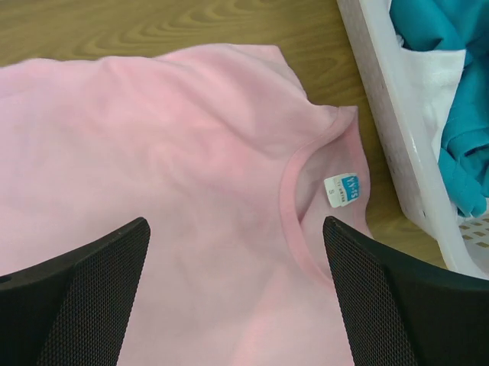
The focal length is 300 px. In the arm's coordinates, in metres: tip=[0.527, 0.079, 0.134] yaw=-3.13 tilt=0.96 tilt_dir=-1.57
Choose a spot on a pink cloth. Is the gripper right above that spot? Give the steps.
Pink cloth: at (202, 140)
Where the gripper would land: (236, 219)
Error right in the picture ≈ -0.029 m
Error up in the picture ≈ 0.067 m
Picture right, in the arm's axes = (cos(yaw), sin(yaw)) = (cos(-3.13), sin(-3.13)) = (-1.000, -0.012)
Picture up, in the arm's axes = (-sin(yaw), cos(yaw)) = (0.012, -1.000)
Move = error right × picture right + error up × picture up = -0.029 × (-1.000, -0.012) + 0.067 × (0.012, -1.000) = (0.030, -0.067) m
Goal = tip + move = (0.527, 0.079) + (0.030, -0.067) = (0.557, 0.012) m
Length of the move = √(0.030² + (-0.067)²) = 0.073 m
Lined up (within 0.02 m)? 0.073 ≥ 0.02, so no
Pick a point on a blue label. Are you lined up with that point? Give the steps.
Blue label: at (350, 183)
Where the gripper would land: (236, 219)
Error right in the picture ≈ 0.094 m
Error up in the picture ≈ 0.029 m
Picture right, in the arm's axes = (cos(yaw), sin(yaw)) = (cos(-3.13), sin(-3.13)) = (-1.000, -0.012)
Picture up, in the arm's axes = (-sin(yaw), cos(yaw)) = (0.012, -1.000)
Move = error right × picture right + error up × picture up = 0.094 × (-1.000, -0.012) + 0.029 × (0.012, -1.000) = (-0.094, -0.030) m
Goal = tip + move = (0.527, 0.079) + (-0.094, -0.030) = (0.433, 0.049) m
Length of the move = √((-0.094)² + (-0.030)²) = 0.099 m
Lined up (within 0.02 m)? 0.099 ≥ 0.02, so no
